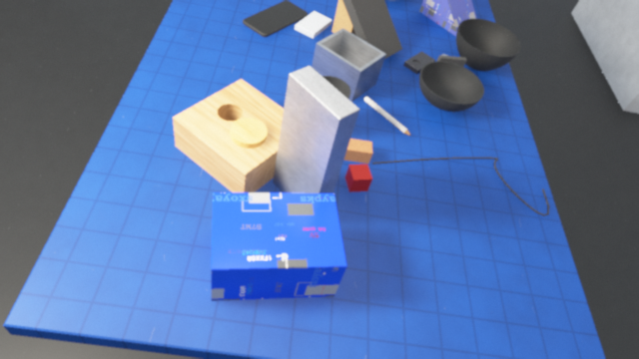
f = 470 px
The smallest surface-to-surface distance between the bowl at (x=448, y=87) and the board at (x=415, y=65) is 1.2 in.
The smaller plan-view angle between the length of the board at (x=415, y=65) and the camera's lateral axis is 47 deg.
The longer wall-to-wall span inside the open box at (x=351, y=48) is 3.6 in.
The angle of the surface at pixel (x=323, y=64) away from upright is 0 deg.
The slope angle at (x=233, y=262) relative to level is 0 deg.
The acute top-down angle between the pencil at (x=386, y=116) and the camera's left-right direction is 48 deg.
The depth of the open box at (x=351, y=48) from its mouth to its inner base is 2.6 in.
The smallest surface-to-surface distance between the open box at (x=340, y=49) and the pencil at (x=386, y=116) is 0.5 in.
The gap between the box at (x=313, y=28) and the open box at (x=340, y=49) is 3.0 in.
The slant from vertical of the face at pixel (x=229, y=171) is 0 deg.
